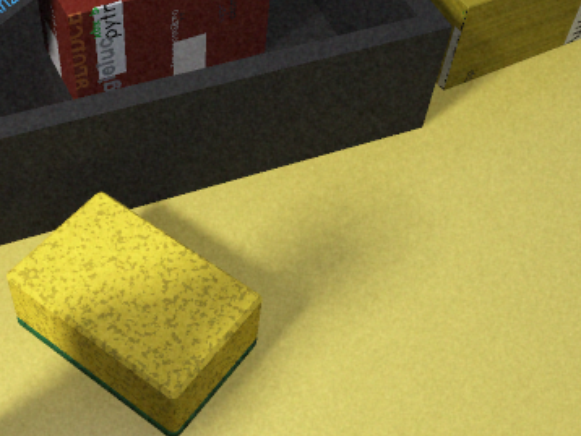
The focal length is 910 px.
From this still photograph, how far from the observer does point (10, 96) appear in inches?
19.85

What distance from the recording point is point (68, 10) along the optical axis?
0.451m

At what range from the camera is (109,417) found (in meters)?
0.397

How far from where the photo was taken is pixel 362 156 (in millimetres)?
505

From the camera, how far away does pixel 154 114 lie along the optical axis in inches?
16.54

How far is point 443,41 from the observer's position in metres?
0.470

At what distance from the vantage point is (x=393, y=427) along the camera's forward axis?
408 millimetres

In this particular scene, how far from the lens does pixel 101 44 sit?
1.553ft
